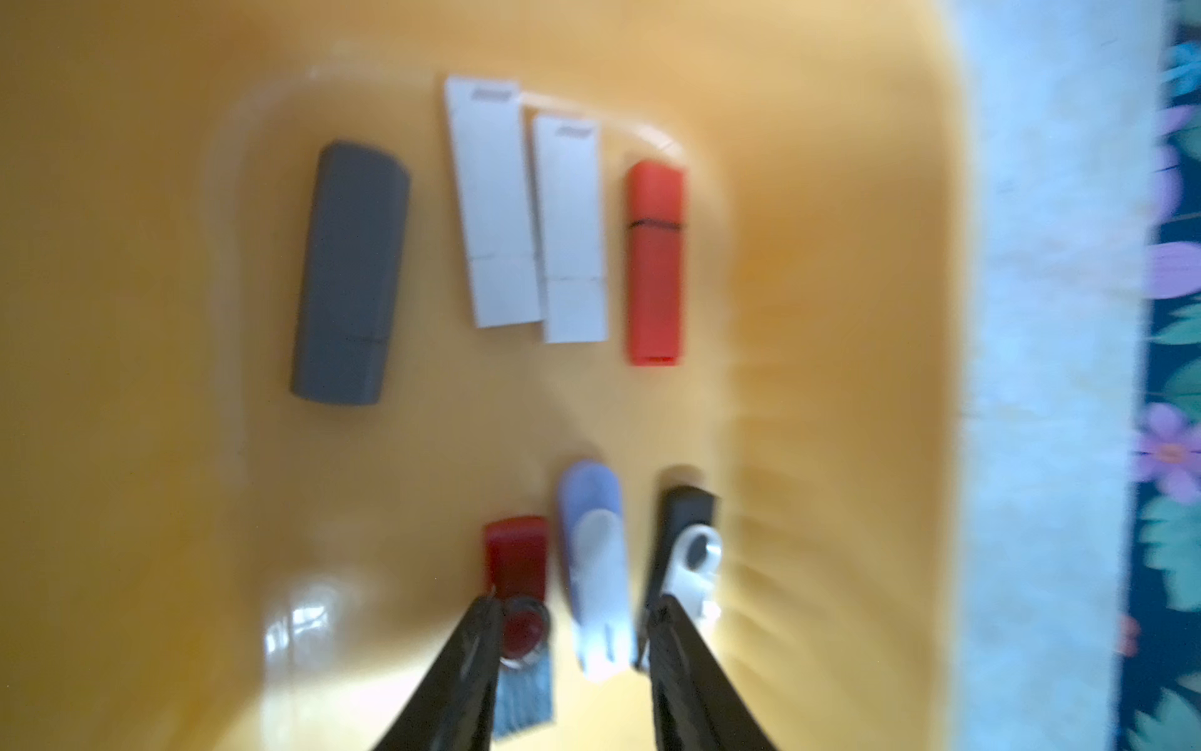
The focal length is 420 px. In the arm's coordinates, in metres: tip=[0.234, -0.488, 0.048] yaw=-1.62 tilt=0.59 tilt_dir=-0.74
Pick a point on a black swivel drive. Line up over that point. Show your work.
Black swivel drive: pixel (683, 527)
Going straight down, the gripper lands at: (553, 571)
Gap right in the picture ≈ 0.041 m
Gap up in the picture ≈ 0.006 m
Picture right, in the arm's axes = (cos(yaw), sin(yaw)) = (cos(-1.62), sin(-1.62)) = (-0.049, -0.999)
Picture up, in the arm's axes = (-sin(yaw), cos(yaw)) = (0.999, -0.049)
Move = gap right × picture right + gap up × picture up = 0.041 × (-0.049, -0.999) + 0.006 × (0.999, -0.049) = (0.004, -0.041) m
Target = tip + move = (0.234, -0.488) + (0.004, -0.041) = (0.238, -0.529) m
Distance to move = √(0.004² + (-0.041)²) = 0.041 m
Lined up before the move (within 0.02 m)? 0.041 ≥ 0.02, so no
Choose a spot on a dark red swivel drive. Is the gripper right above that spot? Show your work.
Dark red swivel drive: pixel (517, 559)
Going straight down, the gripper lands at: (553, 571)
Gap right in the picture ≈ -0.009 m
Gap up in the picture ≈ 0.005 m
Picture right, in the arm's axes = (cos(yaw), sin(yaw)) = (cos(-1.62), sin(-1.62)) = (-0.049, -0.999)
Picture up, in the arm's axes = (-sin(yaw), cos(yaw)) = (0.999, -0.049)
Move = gap right × picture right + gap up × picture up = -0.009 × (-0.049, -0.999) + 0.005 × (0.999, -0.049) = (0.005, 0.009) m
Target = tip + move = (0.234, -0.488) + (0.005, 0.009) = (0.239, -0.479) m
Distance to move = √(0.005² + 0.009²) = 0.010 m
Lined up (within 0.02 m)? 0.010 < 0.02, so yes
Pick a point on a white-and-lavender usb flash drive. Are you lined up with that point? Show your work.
White-and-lavender usb flash drive: pixel (594, 554)
Going straight down, the gripper lands at: (553, 571)
Gap right in the picture ≈ 0.010 m
Gap up in the picture ≈ 0.005 m
Picture right, in the arm's axes = (cos(yaw), sin(yaw)) = (cos(-1.62), sin(-1.62)) = (-0.049, -0.999)
Picture up, in the arm's axes = (-sin(yaw), cos(yaw)) = (0.999, -0.049)
Move = gap right × picture right + gap up × picture up = 0.010 × (-0.049, -0.999) + 0.005 × (0.999, -0.049) = (0.005, -0.010) m
Target = tip + move = (0.234, -0.488) + (0.005, -0.010) = (0.239, -0.498) m
Distance to move = √(0.005² + (-0.010)²) = 0.011 m
Lined up (within 0.02 m)? 0.011 < 0.02, so yes
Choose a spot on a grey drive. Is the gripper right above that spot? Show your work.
Grey drive: pixel (351, 273)
Going straight down, the gripper lands at: (553, 571)
Gap right in the picture ≈ -0.048 m
Gap up in the picture ≈ 0.072 m
Picture right, in the arm's axes = (cos(yaw), sin(yaw)) = (cos(-1.62), sin(-1.62)) = (-0.049, -0.999)
Picture up, in the arm's axes = (-sin(yaw), cos(yaw)) = (0.999, -0.049)
Move = gap right × picture right + gap up × picture up = -0.048 × (-0.049, -0.999) + 0.072 × (0.999, -0.049) = (0.074, 0.044) m
Target = tip + move = (0.234, -0.488) + (0.074, 0.044) = (0.308, -0.444) m
Distance to move = √(0.074² + 0.044²) = 0.086 m
Lined up (within 0.02 m)? 0.086 ≥ 0.02, so no
